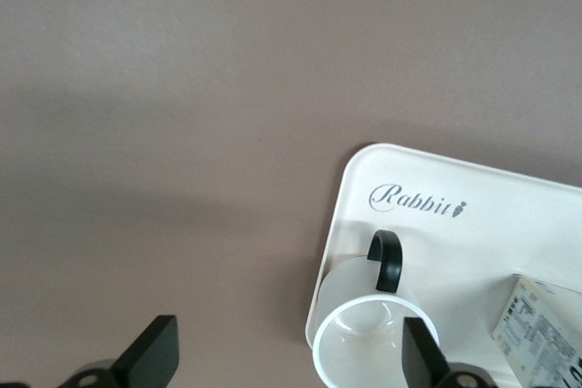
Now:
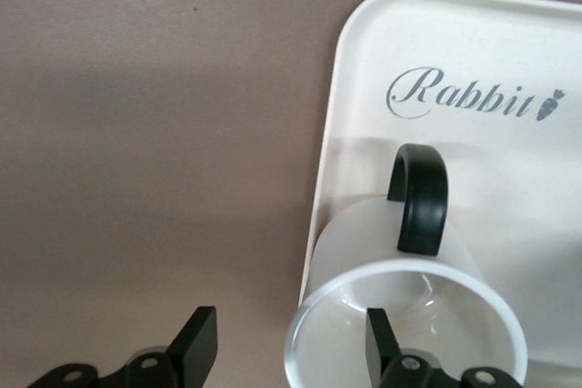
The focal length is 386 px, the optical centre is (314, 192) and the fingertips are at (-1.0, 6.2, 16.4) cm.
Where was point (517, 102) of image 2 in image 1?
[442, 206]
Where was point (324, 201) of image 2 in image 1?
[328, 258]
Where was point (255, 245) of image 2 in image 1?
[280, 283]
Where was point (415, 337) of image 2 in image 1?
[380, 346]
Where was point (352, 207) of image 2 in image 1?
[346, 262]
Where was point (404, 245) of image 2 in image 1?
[379, 287]
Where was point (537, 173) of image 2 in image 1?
[452, 246]
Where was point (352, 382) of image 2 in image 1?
[347, 373]
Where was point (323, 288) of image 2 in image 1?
[332, 313]
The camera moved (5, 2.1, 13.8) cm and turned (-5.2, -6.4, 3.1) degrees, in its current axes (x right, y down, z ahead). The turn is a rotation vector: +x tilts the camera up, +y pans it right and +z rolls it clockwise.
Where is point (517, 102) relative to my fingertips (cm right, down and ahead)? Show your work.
Match in image 1: (442, 206)
Lens distortion: small
Without the rotation = (442, 206) rotated by (5.2, 6.4, -3.1) degrees = (492, 162)
Shift in y = 162 − 102 = 60 px
Pixels from centre = 162 − 192 = -30 px
Depth = (focal length × move down − pixels from centre × move ahead) / shift = (386 × 2.1 − (-30) × 13.8) / 60 = (810.6 − (-414)) / 60 = 1224.6 / 60 = 20.4 cm
Right of the camera = (x − centre x) × depth / focal length = (517 − 314) × 20.4 / 386 = 10.7 cm
Down from the camera = (y − centre y) × depth / focal length = (102 − 192) × 20.4 / 386 = -4.8 cm
Offset = (right, down, depth) − fingertips = (10.7, -4.8, 20.4) − (-1.0, 6.2, 16.4) = (11.7, -11.0, 4.0) cm
If I closed now, would that point be between the fingertips? no
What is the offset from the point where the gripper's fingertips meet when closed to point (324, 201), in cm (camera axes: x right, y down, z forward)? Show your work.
Match in image 1: (328, 258)
Lens distortion: small
Without the rotation = (328, 258) rotated by (5.2, 6.4, -3.1) degrees = (374, 221)
Shift in x = 374 − 324 = 50 px
Pixels from centre = 374 − 314 = 60 px
Depth = (focal length × move right − pixels from centre × move ahead) / shift = (386 × 5 − 60 × 13.8) / 50 = (1930 − 828) / 50 = 1102 / 50 = 22.0 cm
Right of the camera = (x − centre x) × depth / focal length = (324 − 314) × 22.0 / 386 = 0.6 cm
Down from the camera = (y − centre y) × depth / focal length = (201 − 192) × 22.0 / 386 = 0.5 cm
Offset = (right, down, depth) − fingertips = (0.6, 0.5, 22.0) − (-1.0, 6.2, 16.4) = (1.6, -5.7, 5.6) cm
If I closed now, would that point be between the fingertips? no
